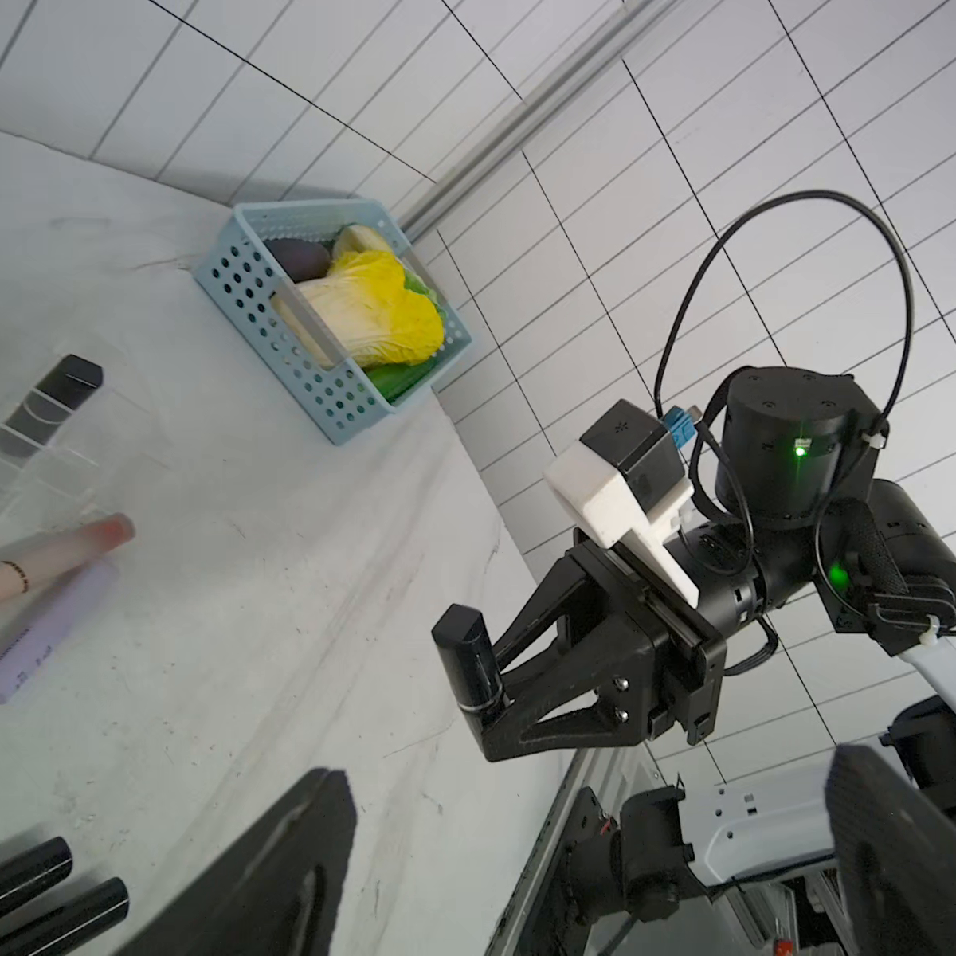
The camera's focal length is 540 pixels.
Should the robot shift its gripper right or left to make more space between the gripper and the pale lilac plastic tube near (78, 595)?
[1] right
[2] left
1
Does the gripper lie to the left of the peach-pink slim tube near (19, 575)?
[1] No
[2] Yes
1
